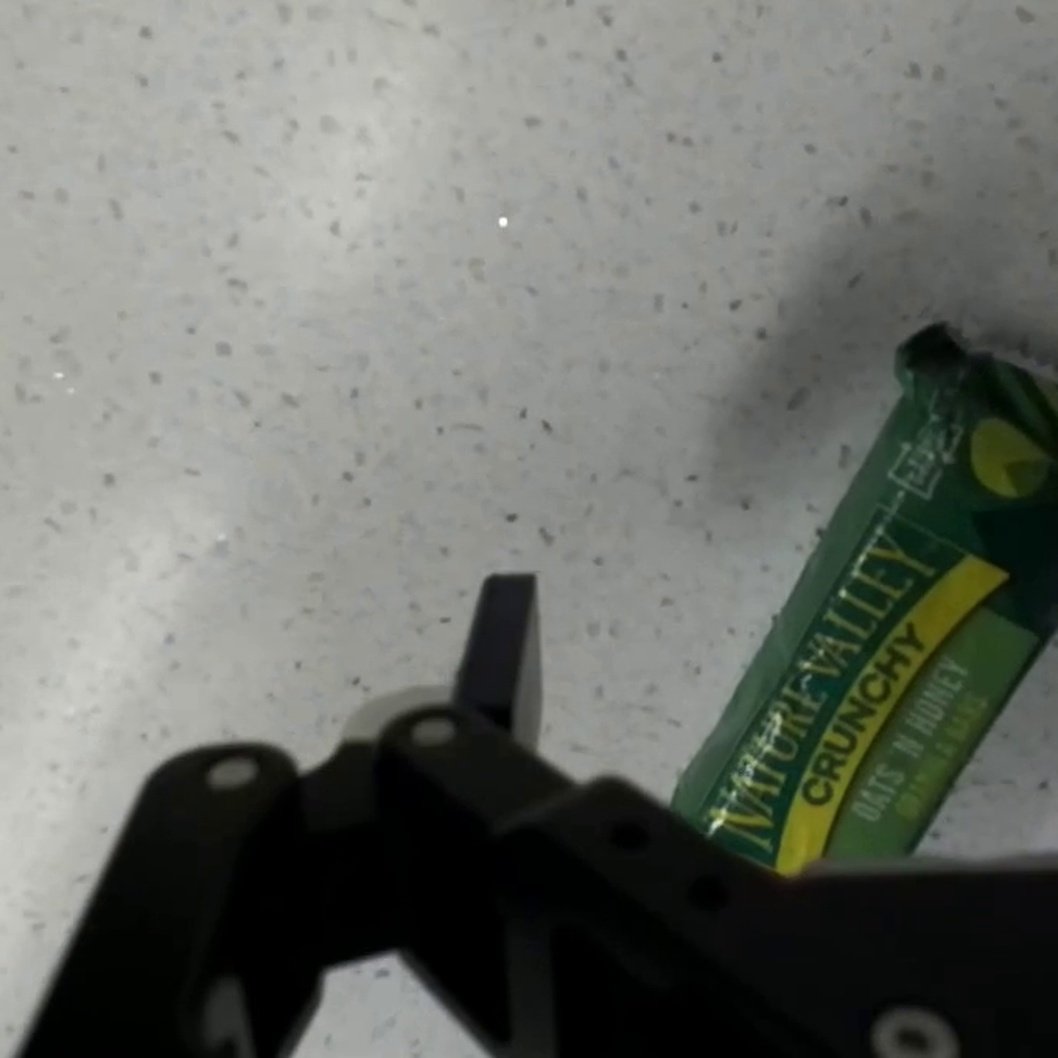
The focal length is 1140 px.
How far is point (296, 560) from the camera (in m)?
0.214
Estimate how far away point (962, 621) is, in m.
0.186
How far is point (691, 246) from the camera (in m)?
0.200
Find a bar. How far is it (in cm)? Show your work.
Position in the image: (901, 621)
Endpoints: (805, 565), (1023, 675)
Span in the image = sqrt((1023 - 805)^2 + (675 - 565)^2) = 244 px
Real span ≈ 4.0 cm
Depth = focal length * real span / span in the image = 1140 * 4.0 / 244 = 18.7 cm
